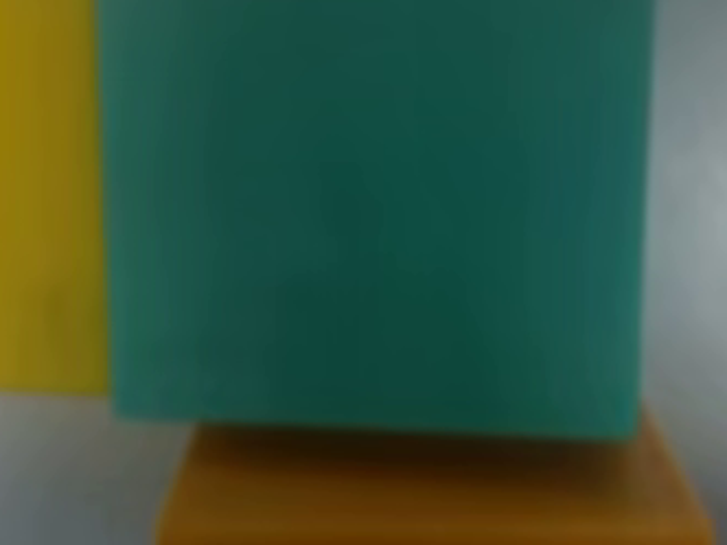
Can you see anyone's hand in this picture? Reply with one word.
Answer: No
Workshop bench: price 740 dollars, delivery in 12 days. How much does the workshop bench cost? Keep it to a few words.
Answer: 740 dollars
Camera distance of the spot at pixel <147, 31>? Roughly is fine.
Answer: 10 cm
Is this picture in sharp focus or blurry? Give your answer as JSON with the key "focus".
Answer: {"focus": "blurry"}
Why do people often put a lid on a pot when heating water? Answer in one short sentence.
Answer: A lid keeps the heat in so the water boils sooner.
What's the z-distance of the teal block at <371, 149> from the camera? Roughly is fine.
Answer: 10 cm
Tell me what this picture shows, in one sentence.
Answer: A close-up of a teal block-like object filling much of the view, with a yellow one partly visible on the left and an orange one below, against a grey background.
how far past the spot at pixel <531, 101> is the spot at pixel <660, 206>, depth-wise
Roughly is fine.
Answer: 4 cm
